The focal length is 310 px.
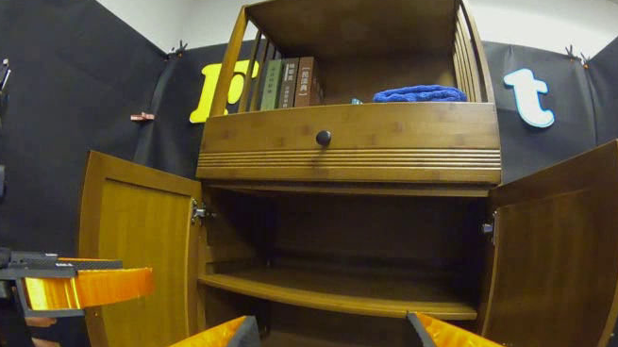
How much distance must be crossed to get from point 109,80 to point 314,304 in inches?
46.92

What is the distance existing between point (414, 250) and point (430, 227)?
8.5cm

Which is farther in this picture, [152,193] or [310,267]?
[310,267]

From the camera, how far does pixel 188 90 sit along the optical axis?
1.235m

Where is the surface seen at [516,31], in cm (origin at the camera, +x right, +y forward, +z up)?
(109.4, 117.8, 88.4)

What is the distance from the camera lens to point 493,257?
364mm

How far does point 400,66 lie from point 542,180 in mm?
789

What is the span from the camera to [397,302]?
50.2cm

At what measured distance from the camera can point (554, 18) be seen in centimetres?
114.2

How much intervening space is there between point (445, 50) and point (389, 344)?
3.505 feet

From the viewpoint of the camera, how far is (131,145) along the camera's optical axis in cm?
113.1

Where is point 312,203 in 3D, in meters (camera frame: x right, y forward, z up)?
(0.011, 0.899, -0.101)

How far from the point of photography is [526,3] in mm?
1226

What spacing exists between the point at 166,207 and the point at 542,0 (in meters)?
2.313

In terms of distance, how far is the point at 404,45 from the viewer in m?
0.865

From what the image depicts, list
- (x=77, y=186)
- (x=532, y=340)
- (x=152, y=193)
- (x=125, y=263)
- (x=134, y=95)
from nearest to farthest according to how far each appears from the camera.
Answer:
(x=532, y=340), (x=125, y=263), (x=152, y=193), (x=77, y=186), (x=134, y=95)

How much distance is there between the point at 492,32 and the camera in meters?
1.208

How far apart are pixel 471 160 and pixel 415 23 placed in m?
0.588

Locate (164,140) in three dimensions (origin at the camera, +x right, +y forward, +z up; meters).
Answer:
(-0.618, 1.186, 0.164)

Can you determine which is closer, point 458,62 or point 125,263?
point 125,263

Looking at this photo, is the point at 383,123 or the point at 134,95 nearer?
the point at 383,123

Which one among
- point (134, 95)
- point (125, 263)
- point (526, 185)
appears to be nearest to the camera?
point (526, 185)

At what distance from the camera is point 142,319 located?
0.406 metres
